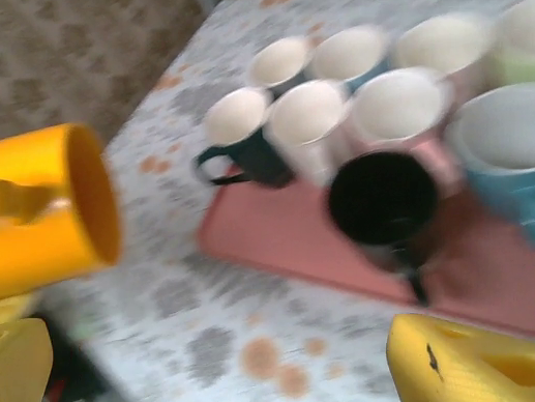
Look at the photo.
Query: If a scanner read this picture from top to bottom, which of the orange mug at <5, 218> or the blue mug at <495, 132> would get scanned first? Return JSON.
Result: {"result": "the blue mug"}
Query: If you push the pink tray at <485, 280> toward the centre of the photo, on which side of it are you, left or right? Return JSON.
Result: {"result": "right"}
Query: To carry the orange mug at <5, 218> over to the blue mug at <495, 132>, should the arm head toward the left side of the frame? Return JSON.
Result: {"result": "no"}
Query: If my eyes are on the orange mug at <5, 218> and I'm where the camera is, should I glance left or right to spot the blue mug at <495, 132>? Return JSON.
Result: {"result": "right"}
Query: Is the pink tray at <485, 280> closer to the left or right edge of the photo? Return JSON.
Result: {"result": "right"}
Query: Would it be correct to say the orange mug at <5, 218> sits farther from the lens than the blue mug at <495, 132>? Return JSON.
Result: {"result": "no"}
